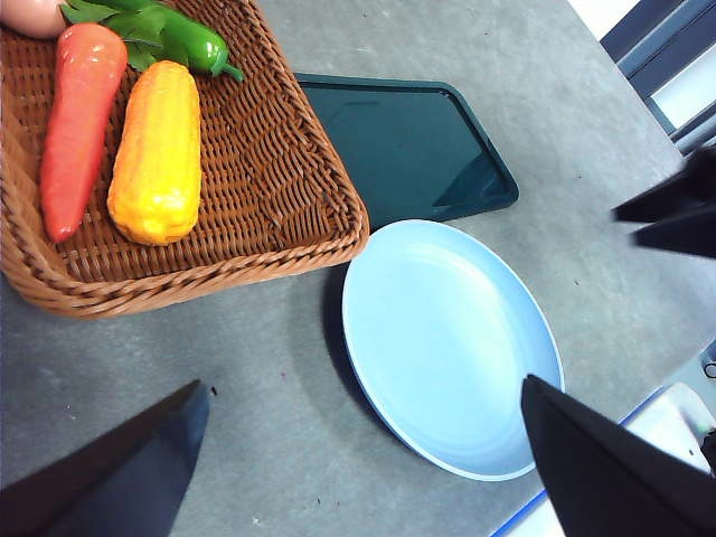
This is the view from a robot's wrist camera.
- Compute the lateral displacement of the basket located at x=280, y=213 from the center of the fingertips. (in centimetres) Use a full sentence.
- The horizontal offset in the image from the tool tip to the basket is 6.1 cm left.
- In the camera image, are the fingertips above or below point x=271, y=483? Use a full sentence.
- The fingertips appear above point x=271, y=483 in the camera image.
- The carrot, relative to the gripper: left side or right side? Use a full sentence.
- In the photo, the carrot is found to the left of the gripper.
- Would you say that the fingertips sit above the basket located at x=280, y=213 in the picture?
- No.
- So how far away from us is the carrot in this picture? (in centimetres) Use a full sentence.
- The distance from the camera to the carrot is 28.1 cm.
